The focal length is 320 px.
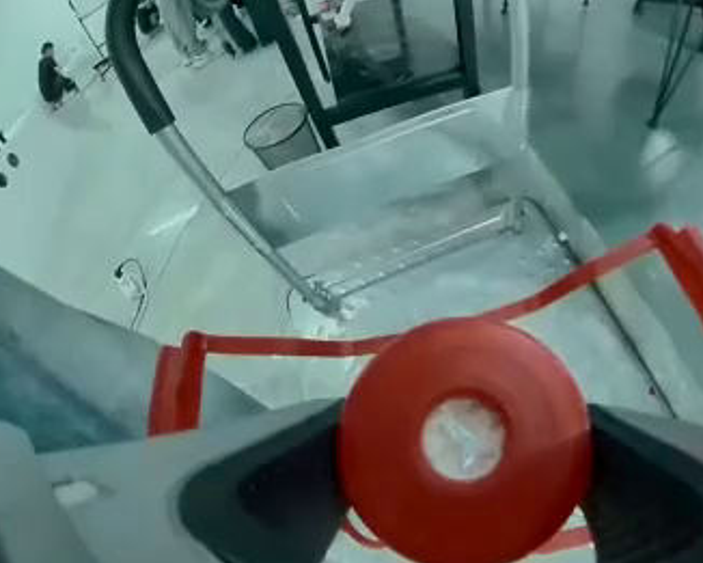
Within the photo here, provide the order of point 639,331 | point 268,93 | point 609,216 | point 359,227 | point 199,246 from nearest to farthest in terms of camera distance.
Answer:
1. point 639,331
2. point 609,216
3. point 359,227
4. point 199,246
5. point 268,93

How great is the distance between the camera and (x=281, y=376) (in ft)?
3.08

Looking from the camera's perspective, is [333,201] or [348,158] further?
[333,201]

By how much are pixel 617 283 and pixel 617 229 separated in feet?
0.35

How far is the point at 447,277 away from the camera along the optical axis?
0.68 meters

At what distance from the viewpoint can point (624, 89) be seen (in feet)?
1.97

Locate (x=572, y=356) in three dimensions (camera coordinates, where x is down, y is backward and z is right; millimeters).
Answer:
(156, -510, 401)

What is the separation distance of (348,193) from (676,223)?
0.64 m

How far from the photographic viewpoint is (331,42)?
109.8 cm

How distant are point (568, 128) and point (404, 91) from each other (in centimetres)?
45.0

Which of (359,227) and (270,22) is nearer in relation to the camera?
(270,22)

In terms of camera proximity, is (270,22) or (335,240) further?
(335,240)

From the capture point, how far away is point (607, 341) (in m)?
0.49

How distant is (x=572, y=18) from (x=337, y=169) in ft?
4.25

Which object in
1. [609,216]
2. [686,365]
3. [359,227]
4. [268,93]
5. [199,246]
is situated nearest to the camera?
[686,365]

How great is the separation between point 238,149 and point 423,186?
1.31 m

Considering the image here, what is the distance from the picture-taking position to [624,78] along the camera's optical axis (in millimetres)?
618

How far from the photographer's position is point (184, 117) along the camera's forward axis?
6.533ft

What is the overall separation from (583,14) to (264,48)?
87.20 inches

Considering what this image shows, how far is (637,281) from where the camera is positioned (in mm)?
418

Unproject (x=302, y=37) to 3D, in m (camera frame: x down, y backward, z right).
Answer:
(-1.726, -2.086, -0.467)

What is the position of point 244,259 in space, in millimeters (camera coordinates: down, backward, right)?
(-71, -1187, -374)

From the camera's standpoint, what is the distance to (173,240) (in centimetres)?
138.8
